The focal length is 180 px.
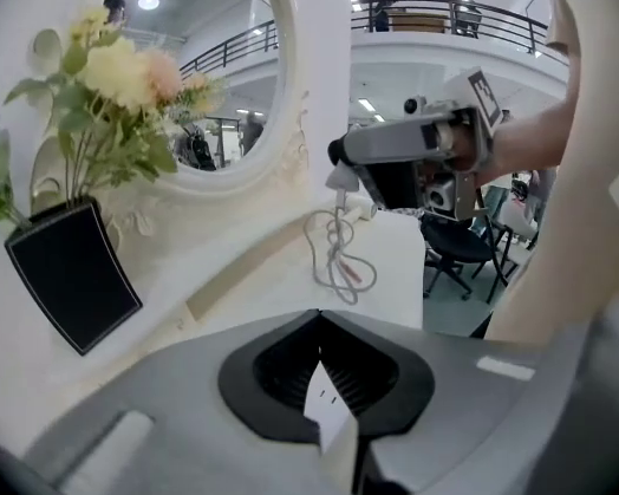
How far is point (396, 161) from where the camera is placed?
0.385 feet

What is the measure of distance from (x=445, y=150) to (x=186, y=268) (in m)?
0.343

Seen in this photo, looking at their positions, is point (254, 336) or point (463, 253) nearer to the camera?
point (254, 336)

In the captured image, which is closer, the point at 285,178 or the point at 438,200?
the point at 438,200

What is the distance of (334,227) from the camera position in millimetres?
541

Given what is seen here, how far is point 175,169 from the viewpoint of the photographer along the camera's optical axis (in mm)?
186

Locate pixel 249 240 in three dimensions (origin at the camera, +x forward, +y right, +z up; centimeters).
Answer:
(30.6, -10.5, 1.1)

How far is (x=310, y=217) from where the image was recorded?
531mm

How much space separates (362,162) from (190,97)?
20.9cm

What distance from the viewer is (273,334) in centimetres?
8.3

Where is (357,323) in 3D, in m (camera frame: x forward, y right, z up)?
(0.093, 0.025, -0.042)

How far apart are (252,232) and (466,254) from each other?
141.7cm

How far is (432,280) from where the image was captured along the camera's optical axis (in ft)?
4.618

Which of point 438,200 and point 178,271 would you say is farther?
point 178,271

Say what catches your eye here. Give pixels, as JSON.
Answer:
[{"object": "white plastic power strip", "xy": [332, 421]}]

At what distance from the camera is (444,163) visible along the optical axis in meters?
0.137

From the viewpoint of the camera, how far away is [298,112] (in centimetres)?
46.4

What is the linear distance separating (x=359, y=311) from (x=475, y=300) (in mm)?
1690
